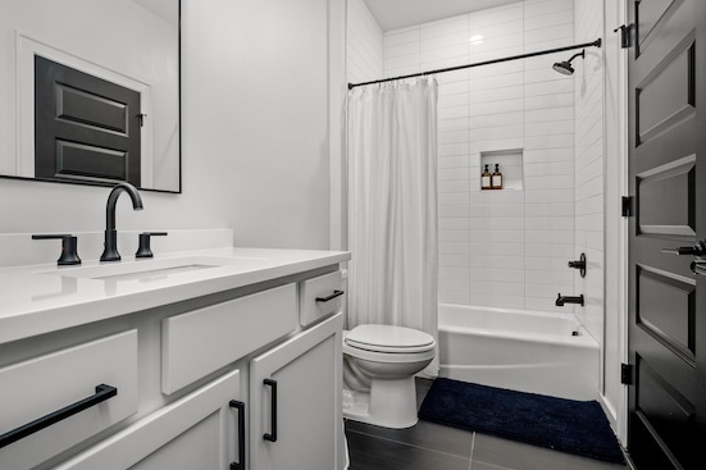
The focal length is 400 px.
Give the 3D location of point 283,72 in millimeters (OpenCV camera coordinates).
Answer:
(-363, -851, 2037)

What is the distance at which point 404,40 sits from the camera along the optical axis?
3.33 m

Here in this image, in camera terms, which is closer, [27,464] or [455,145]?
[27,464]

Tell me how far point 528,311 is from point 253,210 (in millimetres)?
2184

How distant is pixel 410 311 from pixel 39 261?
1810 mm

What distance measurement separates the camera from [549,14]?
9.49ft

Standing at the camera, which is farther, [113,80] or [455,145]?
[455,145]

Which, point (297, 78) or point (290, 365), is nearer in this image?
point (290, 365)

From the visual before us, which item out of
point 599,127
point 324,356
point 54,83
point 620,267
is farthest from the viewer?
point 599,127

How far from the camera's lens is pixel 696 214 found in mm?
1124

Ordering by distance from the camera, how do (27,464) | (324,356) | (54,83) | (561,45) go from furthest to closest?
(561,45) > (324,356) > (54,83) > (27,464)

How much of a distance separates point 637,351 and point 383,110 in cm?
173

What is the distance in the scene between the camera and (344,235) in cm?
255

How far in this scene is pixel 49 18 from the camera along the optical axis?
3.31 ft

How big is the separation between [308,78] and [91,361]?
79.5 inches

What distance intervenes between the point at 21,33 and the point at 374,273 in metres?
1.90

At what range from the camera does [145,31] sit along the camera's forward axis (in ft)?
4.15

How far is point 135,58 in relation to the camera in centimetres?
124

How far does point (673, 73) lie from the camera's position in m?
1.24

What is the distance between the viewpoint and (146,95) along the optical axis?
127cm

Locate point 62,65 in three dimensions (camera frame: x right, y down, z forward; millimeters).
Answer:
(-786, -457, 1036)

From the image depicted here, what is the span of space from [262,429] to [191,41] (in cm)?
133

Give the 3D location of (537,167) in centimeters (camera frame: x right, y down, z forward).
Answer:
(135, -50, 295)
